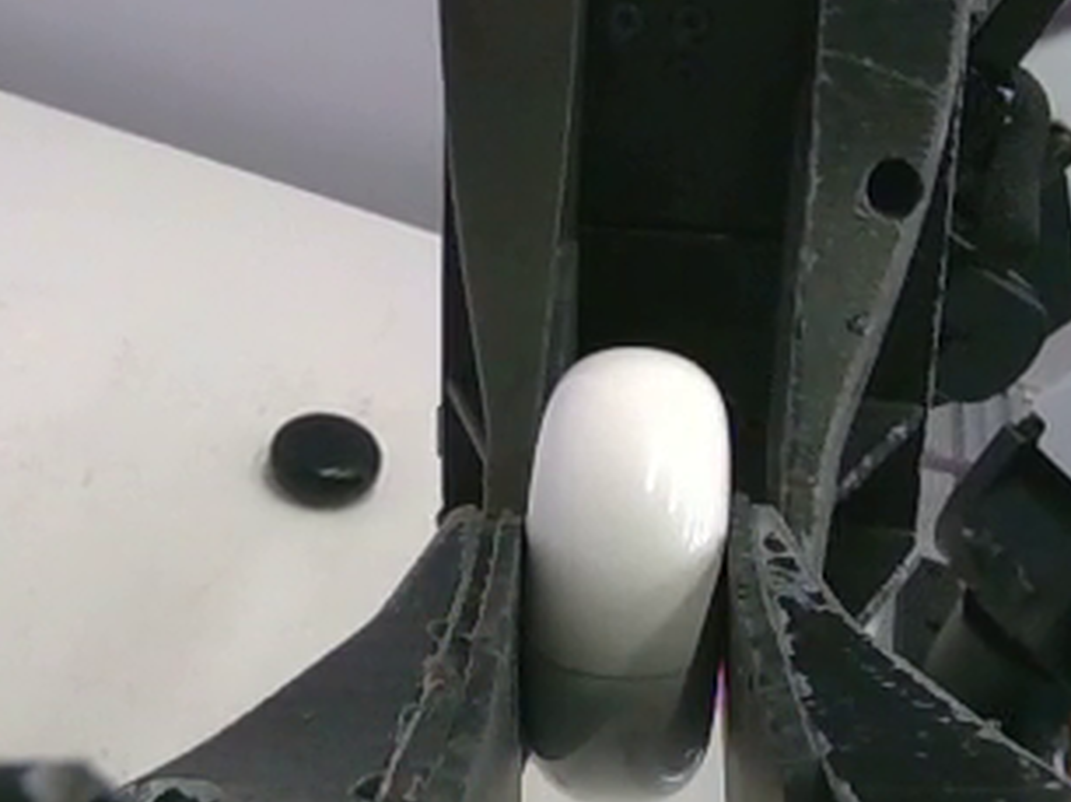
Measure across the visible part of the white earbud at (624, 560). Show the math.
Real size ≈ 4.4 cm
Edge pixels: (605, 796), (641, 353)
Size in the image = √((641 − 605)² + (796 − 353)²) = 444 px
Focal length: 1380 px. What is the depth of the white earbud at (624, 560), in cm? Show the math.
Depth = focal length × real size / size in the image = 1380 × 4.4 / 444 = 13.7 cm
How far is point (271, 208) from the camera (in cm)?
78.8
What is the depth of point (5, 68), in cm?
86.6
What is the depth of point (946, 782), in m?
0.076
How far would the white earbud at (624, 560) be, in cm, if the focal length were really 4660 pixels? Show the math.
Depth = focal length × real size / size in the image = 4660 × 4.4 / 444 = 46.2 cm
